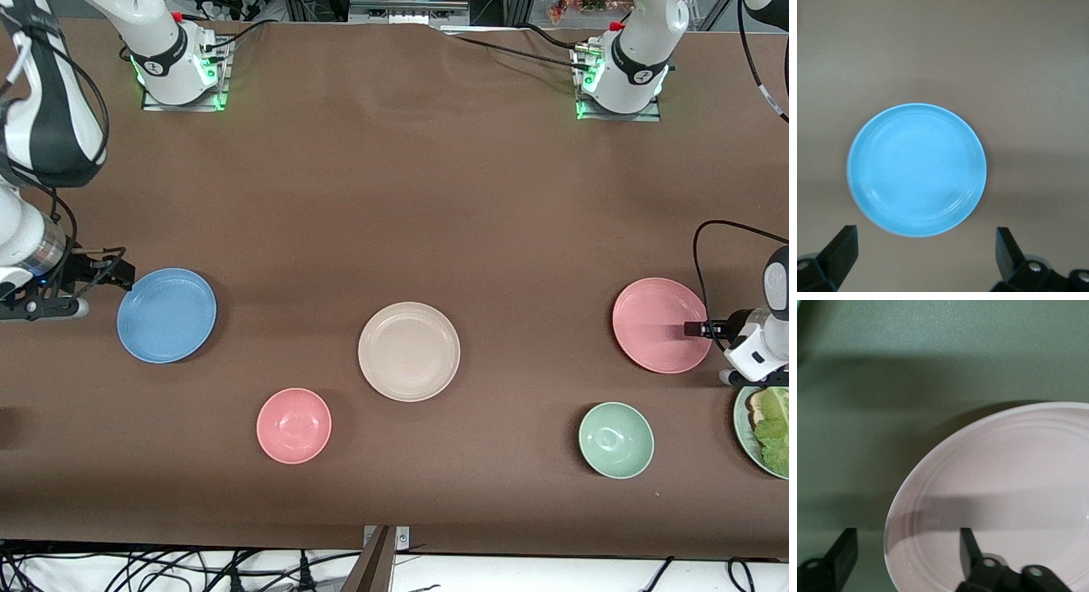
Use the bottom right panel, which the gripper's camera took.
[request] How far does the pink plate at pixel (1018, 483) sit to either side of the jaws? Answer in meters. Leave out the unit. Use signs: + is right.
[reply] 0.077
